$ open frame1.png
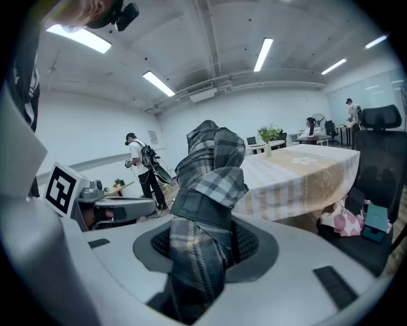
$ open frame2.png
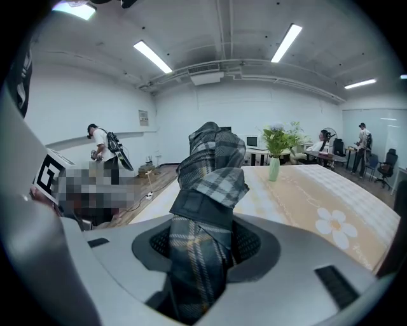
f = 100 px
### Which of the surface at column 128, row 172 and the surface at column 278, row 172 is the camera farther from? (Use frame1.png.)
The surface at column 128, row 172.

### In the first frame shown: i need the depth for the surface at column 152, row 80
Approx. 1.8 meters.

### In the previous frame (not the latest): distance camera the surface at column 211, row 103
Approx. 3.8 meters.

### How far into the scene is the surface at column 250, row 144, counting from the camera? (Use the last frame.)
Approx. 1.7 meters.

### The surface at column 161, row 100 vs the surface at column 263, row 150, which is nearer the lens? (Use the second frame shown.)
The surface at column 263, row 150.

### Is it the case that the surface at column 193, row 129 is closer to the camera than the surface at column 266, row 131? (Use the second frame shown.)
No.

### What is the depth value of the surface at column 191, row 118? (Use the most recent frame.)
Approx. 3.6 meters.

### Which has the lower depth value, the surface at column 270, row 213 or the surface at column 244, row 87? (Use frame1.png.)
The surface at column 270, row 213.

